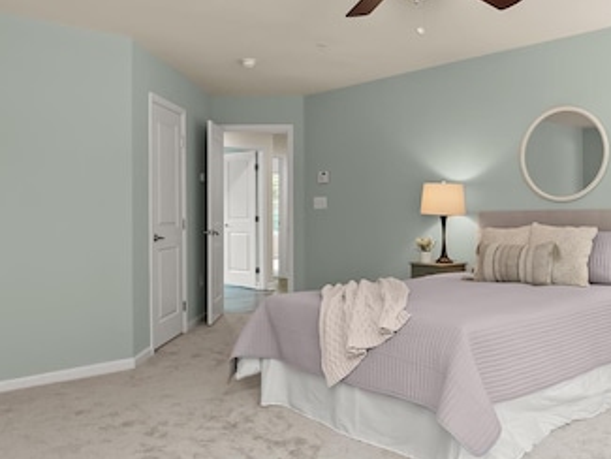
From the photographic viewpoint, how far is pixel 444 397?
2449mm

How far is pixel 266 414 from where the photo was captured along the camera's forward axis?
132 inches

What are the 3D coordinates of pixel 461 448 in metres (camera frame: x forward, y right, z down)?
(2.44, 0.62, 0.86)

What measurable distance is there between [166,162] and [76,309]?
58.1 inches

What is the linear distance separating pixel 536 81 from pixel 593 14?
770 mm

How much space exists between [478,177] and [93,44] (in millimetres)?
2974

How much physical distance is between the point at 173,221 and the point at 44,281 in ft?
4.72

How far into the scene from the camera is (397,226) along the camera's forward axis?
5.55 metres

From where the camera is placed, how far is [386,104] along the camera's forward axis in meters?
5.56

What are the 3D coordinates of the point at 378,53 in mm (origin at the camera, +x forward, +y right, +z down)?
(4740, 575, -1362)

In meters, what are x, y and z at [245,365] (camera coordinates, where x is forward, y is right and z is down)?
(3.71, -0.34, 0.79)

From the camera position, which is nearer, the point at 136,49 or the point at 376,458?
the point at 376,458

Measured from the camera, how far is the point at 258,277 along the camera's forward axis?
28.6ft

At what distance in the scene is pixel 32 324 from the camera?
414 cm

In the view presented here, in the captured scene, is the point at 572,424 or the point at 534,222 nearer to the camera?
the point at 572,424

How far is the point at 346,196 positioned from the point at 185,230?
1.54m

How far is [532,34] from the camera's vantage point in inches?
164

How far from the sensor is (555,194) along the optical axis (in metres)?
4.34

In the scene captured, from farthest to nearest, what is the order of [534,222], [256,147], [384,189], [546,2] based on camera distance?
1. [256,147]
2. [384,189]
3. [534,222]
4. [546,2]

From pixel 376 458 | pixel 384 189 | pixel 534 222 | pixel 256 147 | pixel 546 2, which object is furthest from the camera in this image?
pixel 256 147

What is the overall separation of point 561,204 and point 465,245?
905 millimetres

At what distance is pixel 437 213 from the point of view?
485 cm

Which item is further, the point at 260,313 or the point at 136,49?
the point at 136,49
